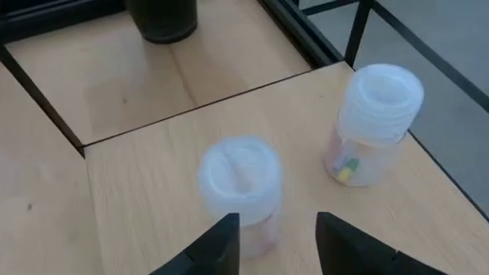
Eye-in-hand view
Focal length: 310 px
Give me the depth of the white cap seen at <241, 168>. Give it in centimeters.

12.0

Planning a pinch grasp on the white cap seen at <241, 168>: how wide is it (centimeters)?

3.2

